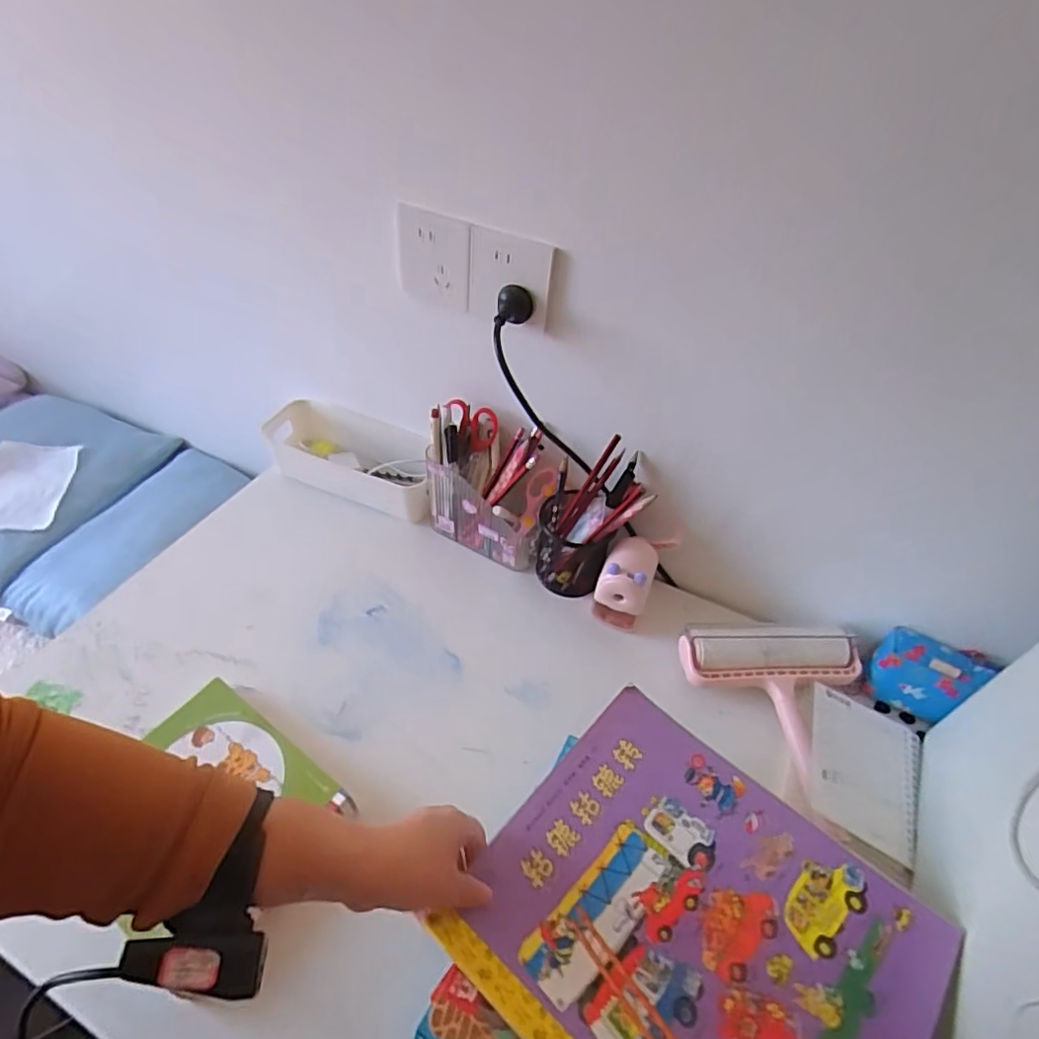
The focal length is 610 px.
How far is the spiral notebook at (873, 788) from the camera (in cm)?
58.1
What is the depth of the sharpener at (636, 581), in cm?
68.6
